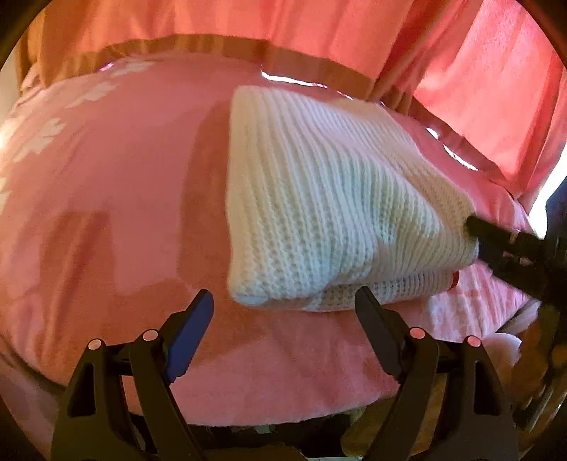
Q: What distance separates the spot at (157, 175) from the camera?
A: 7.1 in or so.
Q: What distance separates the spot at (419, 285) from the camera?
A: 6.1 in or so.
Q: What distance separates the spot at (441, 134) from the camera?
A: 20.0 in or so.
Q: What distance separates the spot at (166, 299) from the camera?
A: 5.2 in or so.
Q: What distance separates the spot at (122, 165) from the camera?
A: 6.8 in or so.
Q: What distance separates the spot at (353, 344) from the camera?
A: 6.0 in or so.
